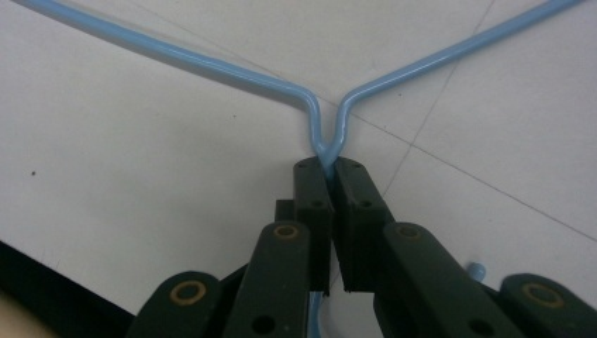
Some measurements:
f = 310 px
The spot at (444, 164) is how far from the camera in m? Answer in a sentence.
Answer:
Its depth is about 0.106 m.
Say the depth of the spot at (42, 114). [m] Answer in a sentence.
Answer:
The spot at (42, 114) sits about 0.118 m away.
If I'm looking through this camera, how far away is the spot at (237, 266) in m? Answer in a sentence.
Answer:
I'd estimate 0.116 m.
